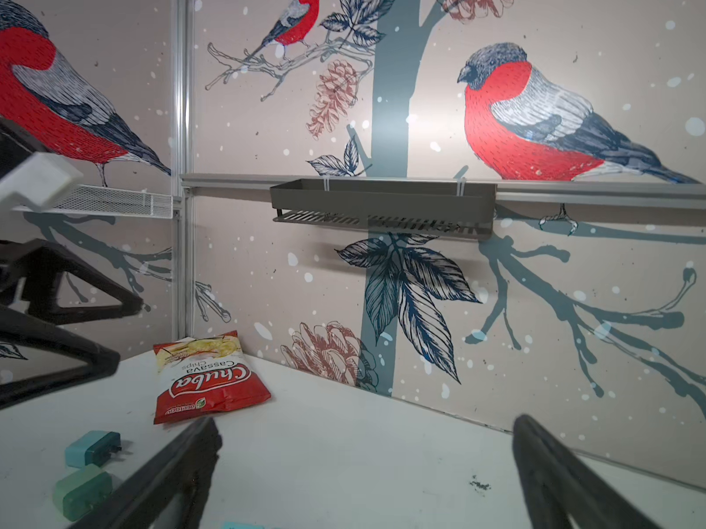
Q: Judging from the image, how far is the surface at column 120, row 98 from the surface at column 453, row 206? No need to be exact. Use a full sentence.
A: In the real scene, the surface at column 120, row 98 and the surface at column 453, row 206 are separated by 79 centimeters, point to point.
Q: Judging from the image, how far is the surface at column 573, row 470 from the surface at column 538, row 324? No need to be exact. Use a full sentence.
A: In the real scene, the surface at column 573, row 470 and the surface at column 538, row 324 are separated by 56 centimeters, point to point.
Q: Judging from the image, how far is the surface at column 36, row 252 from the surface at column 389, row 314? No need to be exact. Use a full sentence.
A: In the real scene, the surface at column 36, row 252 and the surface at column 389, row 314 are separated by 55 centimeters, point to point.
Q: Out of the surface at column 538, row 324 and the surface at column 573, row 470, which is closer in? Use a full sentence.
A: Looking at the surface at column 538, row 324 and the surface at column 573, row 470, the camera sits closer to the surface at column 573, row 470.
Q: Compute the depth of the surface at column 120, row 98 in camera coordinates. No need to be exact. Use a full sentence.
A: In this image, the depth of the surface at column 120, row 98 is roughly 71 centimeters.
